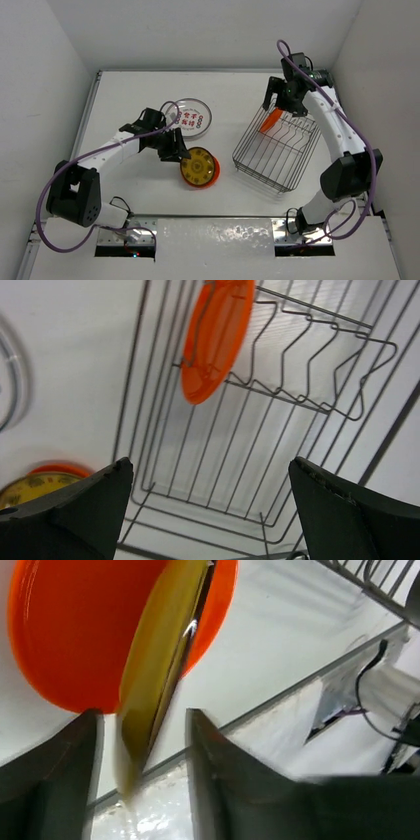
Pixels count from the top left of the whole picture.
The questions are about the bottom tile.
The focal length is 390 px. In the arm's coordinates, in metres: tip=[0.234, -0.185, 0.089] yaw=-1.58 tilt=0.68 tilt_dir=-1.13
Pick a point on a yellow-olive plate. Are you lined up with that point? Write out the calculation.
Yellow-olive plate: at (169, 629)
Where the gripper would land if lowered vertically: (141, 716)
Gap right in the image: about 0.015 m
Gap up in the image: about 0.032 m
Image right, in the arm's axes = (cos(yaw), sin(yaw)) = (cos(-1.58), sin(-1.58)) = (-0.009, -1.000)
Image up, in the arm's axes = (-sin(yaw), cos(yaw)) = (1.000, -0.009)
Move = gap right * image right + gap up * image up = 0.015 * (-0.009, -1.000) + 0.032 * (1.000, -0.009) = (0.032, -0.015) m
Target = tip + move = (0.234, -0.185) + (0.032, -0.015) = (0.266, -0.200) m
Distance to move = sqrt(0.032^2 + (-0.015)^2) = 0.035 m
Lined up (within 0.02 m)? 0.035 >= 0.02, so no
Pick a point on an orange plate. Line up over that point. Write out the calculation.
Orange plate: at (85, 579)
Where the gripper would land if lowered vertically: (141, 716)
Gap right in the image: about 0.023 m (as if seen from straight overhead; perspective puts the point's pixel left of the landing spot)
Gap up in the image: about 0.024 m
Image right, in the arm's axes = (cos(yaw), sin(yaw)) = (cos(-1.58), sin(-1.58)) = (-0.009, -1.000)
Image up, in the arm's axes = (-sin(yaw), cos(yaw)) = (1.000, -0.009)
Move = gap right * image right + gap up * image up = 0.023 * (-0.009, -1.000) + 0.024 * (1.000, -0.009) = (0.024, -0.023) m
Target = tip + move = (0.234, -0.185) + (0.024, -0.023) = (0.258, -0.208) m
Distance to move = sqrt(0.024^2 + (-0.023)^2) = 0.033 m
Lined up before moving (within 0.02 m)? 0.033 >= 0.02, so no
